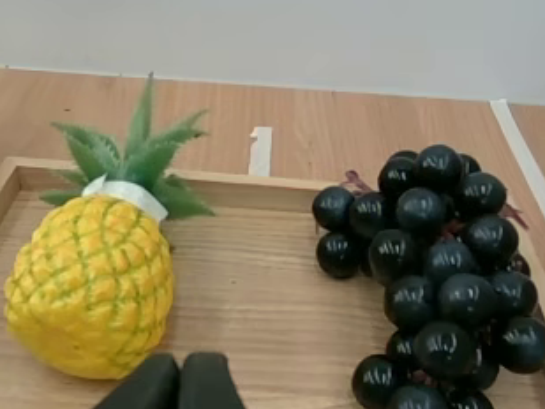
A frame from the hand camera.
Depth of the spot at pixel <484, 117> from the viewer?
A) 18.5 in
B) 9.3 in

A)

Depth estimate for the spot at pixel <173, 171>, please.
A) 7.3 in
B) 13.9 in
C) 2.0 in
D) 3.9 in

B)

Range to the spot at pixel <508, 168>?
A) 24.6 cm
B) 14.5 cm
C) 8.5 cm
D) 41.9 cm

D)

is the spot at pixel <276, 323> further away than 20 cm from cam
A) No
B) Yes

B)

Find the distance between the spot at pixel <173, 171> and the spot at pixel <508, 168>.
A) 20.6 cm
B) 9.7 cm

A)

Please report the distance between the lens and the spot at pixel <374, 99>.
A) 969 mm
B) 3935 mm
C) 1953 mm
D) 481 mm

D)

